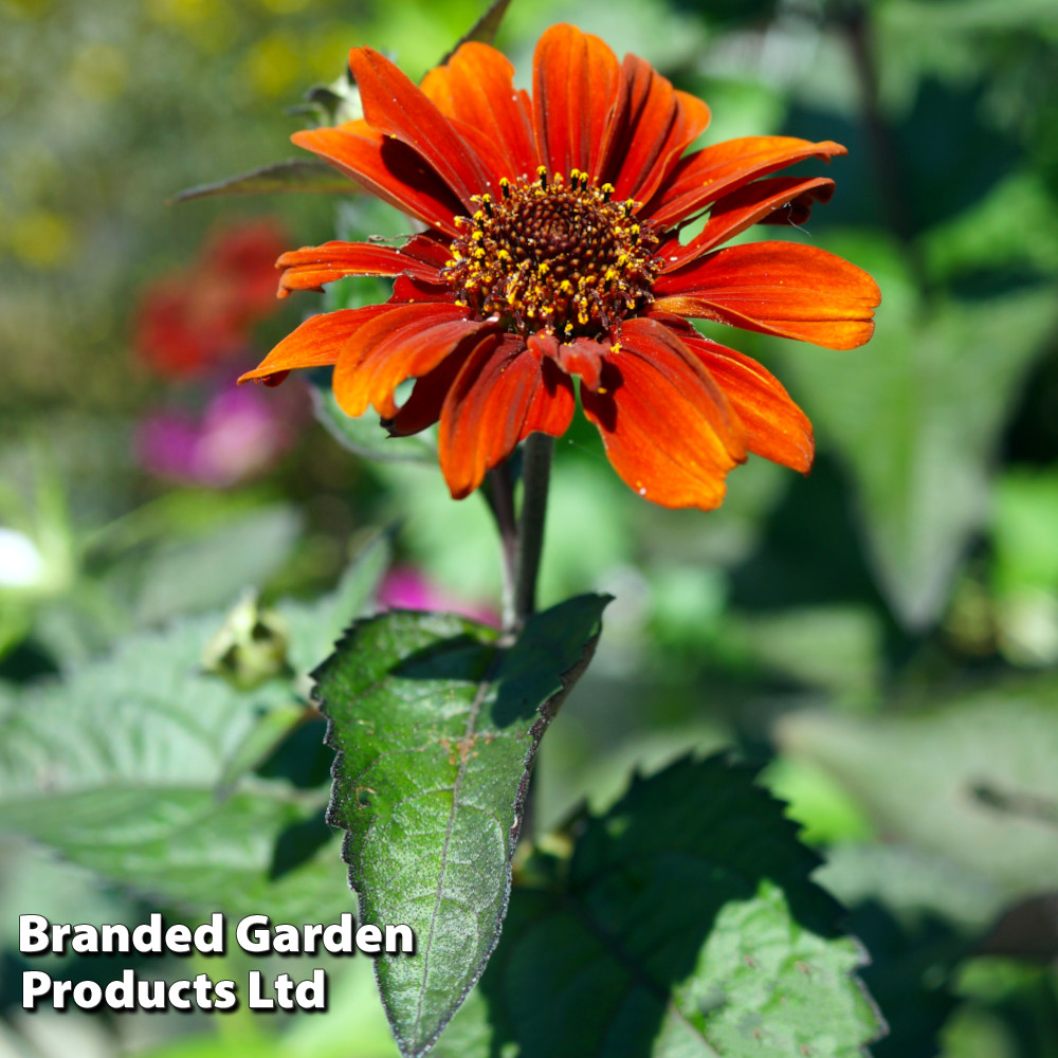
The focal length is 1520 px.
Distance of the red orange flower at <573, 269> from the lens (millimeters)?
169 mm.
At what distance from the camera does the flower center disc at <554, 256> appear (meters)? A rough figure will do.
0.17 m.
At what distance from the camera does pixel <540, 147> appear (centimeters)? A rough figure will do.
17 cm.
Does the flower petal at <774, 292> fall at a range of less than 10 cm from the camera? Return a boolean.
False
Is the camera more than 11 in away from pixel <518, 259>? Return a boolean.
False
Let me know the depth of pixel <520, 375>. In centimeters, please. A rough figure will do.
15 cm.
